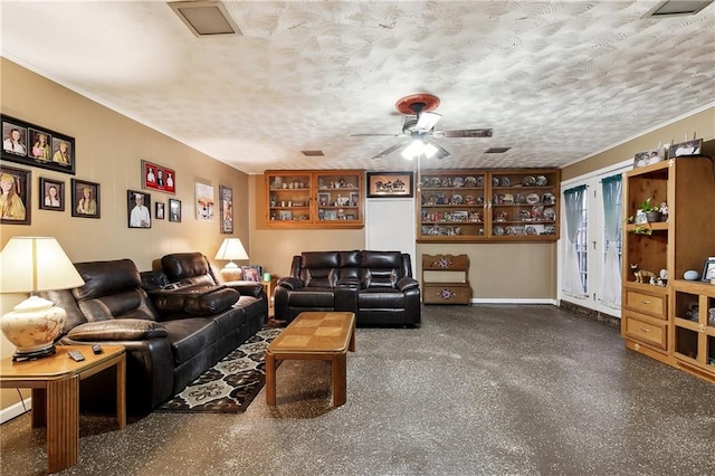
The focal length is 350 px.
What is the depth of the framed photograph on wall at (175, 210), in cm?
424.2
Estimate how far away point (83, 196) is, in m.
2.973
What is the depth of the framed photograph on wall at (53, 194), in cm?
264.3
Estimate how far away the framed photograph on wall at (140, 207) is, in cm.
361.3
